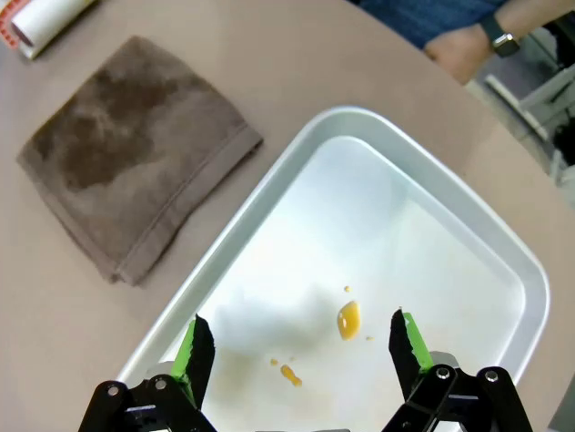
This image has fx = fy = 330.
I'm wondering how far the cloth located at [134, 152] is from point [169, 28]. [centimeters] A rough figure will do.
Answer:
Somewhere around 14 cm.
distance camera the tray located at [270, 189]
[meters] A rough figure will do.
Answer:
Around 0.24 m.
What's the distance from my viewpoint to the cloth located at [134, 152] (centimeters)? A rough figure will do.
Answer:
Its depth is about 25 cm.
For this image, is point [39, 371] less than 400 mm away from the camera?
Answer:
Yep
